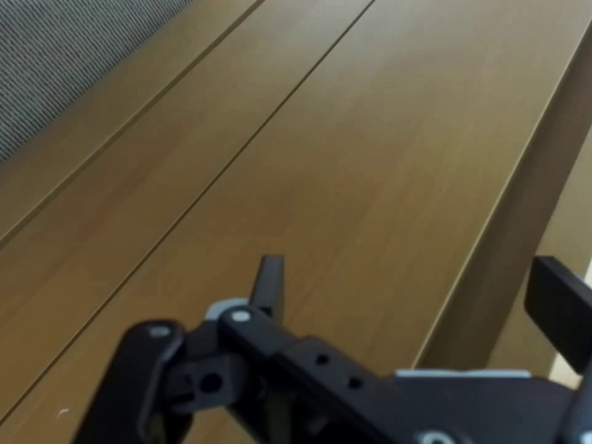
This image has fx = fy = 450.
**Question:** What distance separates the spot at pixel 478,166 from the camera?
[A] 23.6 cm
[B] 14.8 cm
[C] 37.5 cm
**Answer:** A

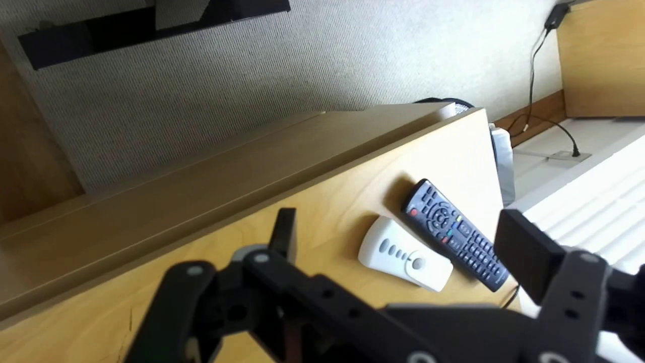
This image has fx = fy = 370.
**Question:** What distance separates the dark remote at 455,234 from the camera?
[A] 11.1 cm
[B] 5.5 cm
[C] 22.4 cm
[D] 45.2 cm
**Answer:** D

